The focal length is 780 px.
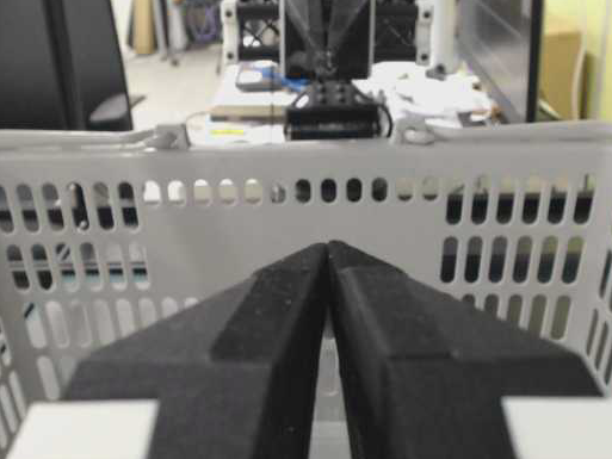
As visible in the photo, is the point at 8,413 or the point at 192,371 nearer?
the point at 192,371

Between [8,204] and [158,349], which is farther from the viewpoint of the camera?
[8,204]

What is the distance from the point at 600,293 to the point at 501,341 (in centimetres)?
31.2

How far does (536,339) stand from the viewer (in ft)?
0.303

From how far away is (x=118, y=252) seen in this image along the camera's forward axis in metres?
0.384

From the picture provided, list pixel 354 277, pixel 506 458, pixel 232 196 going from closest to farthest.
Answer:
pixel 506 458
pixel 354 277
pixel 232 196

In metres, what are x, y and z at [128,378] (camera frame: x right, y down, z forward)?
(-0.019, 0.016, 0.085)

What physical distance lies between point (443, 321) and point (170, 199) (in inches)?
11.46

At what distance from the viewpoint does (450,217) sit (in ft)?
1.211

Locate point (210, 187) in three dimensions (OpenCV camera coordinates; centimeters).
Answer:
(-4.7, -2.0, 38.1)

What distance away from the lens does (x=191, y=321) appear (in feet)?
0.342

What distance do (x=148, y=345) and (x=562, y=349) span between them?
0.162ft

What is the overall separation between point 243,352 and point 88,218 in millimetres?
314

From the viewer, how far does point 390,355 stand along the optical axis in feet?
0.305

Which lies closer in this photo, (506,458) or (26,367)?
(506,458)

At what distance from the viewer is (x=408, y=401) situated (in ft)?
0.277

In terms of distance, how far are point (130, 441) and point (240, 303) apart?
0.035 meters

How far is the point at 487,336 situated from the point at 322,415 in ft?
1.131

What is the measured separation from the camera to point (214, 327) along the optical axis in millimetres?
100

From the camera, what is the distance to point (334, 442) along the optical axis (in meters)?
0.437

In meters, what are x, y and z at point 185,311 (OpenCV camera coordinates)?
(-0.017, 0.012, 0.111)

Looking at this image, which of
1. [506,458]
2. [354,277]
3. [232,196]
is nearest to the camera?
[506,458]

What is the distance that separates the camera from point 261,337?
3.92 inches
